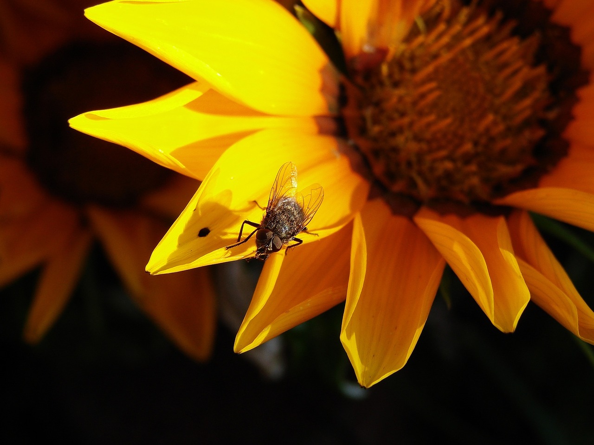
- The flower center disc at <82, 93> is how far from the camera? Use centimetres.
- Around 14.0 centimetres.
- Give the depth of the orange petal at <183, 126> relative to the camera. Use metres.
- Around 0.102 metres.
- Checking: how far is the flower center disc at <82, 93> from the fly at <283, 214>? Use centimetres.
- Around 4.7 centimetres.
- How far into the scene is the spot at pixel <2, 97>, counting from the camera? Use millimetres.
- Around 135 millimetres.
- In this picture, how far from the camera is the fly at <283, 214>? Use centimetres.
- Around 11.0 centimetres.
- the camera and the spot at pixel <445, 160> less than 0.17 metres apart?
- Yes.
